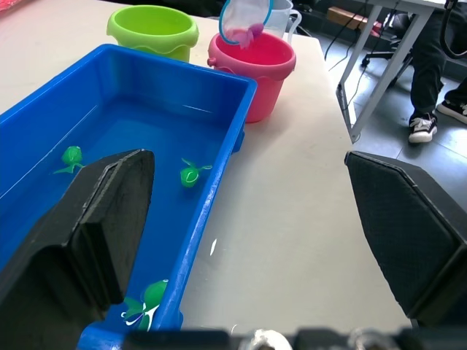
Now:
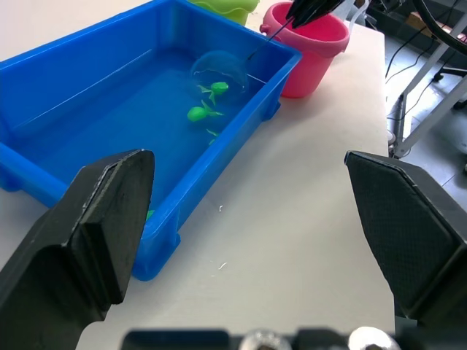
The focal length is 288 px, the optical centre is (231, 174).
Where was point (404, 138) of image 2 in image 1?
[352, 124]
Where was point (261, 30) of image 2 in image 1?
[209, 65]
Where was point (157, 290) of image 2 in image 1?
out of view
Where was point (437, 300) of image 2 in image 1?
on the gripper
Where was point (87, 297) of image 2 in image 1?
on the gripper
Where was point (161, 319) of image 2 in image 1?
out of view
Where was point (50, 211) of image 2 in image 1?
on the gripper
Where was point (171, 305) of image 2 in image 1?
out of view
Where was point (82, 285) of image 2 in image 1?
on the gripper
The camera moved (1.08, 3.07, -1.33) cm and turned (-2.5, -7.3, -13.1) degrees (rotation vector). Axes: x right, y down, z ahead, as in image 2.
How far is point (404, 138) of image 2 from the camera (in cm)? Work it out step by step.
Same point in image 1: (352, 124)
Lens distortion: small
Corrected for the turn = (352, 124) rotated by (2.5, 7.3, 13.1) degrees = (409, 143)
Parallax in x = 409 - 404 = 5 px, too small to triangulate
Estimated depth ≈ 153.3 cm
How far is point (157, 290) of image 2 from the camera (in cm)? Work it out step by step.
Same point in image 1: out of view, so can't triangulate
Estimated depth ≈ 18.4 cm
